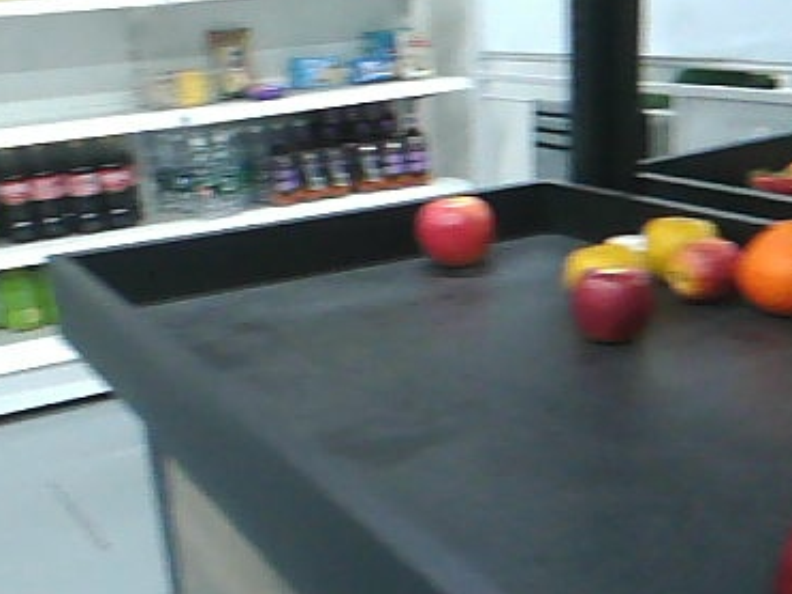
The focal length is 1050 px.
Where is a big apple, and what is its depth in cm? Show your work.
Location: (455, 225)
Edge pixels: (415, 230), (494, 230)
Size in pixels = 494 - 415 = 79 px
Actual size ≈ 10.0 cm
Depth = focal length * actual size / size in pixels = 1050 * 10.0 / 79 = 132.9 cm
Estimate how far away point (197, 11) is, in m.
3.105
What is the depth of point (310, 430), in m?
0.895
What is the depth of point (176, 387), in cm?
87.7
